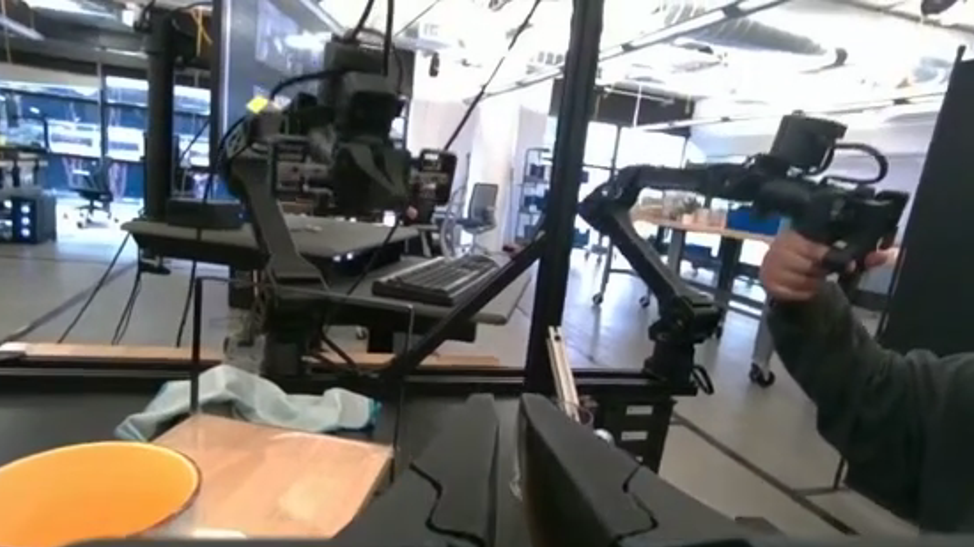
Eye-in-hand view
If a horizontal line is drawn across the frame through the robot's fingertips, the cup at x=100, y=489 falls below it.
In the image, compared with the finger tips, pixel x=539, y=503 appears lower.
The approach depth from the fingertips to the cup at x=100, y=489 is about 11.7 centimetres.
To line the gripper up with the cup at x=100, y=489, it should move 17.0 centimetres to the left and 10.1 centimetres down.
